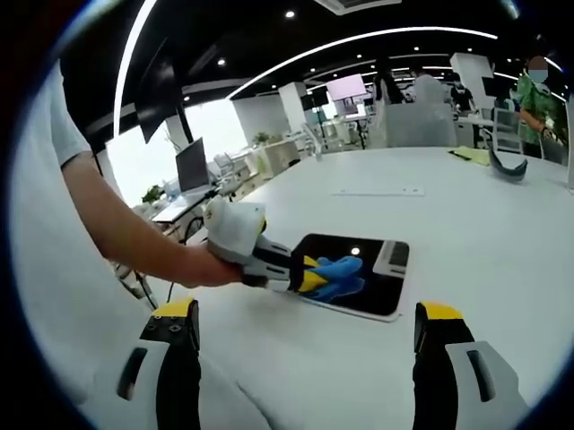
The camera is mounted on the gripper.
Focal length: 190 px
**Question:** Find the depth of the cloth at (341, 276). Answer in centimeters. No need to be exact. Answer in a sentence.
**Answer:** The cloth at (341, 276) has a depth from the camera of 27cm.

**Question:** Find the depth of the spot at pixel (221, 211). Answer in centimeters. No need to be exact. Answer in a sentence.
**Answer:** The spot at pixel (221, 211) has a depth from the camera of 20cm.

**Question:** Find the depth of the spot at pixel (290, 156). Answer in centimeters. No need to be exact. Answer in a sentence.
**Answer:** The spot at pixel (290, 156) has a depth from the camera of 421cm.

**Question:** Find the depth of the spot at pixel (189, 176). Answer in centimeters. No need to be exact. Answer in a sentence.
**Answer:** The spot at pixel (189, 176) has a depth from the camera of 84cm.

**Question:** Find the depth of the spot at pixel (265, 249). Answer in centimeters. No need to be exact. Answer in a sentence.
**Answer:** The spot at pixel (265, 249) has a depth from the camera of 28cm.

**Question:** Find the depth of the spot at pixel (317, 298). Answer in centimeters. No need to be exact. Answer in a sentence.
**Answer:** The spot at pixel (317, 298) has a depth from the camera of 27cm.

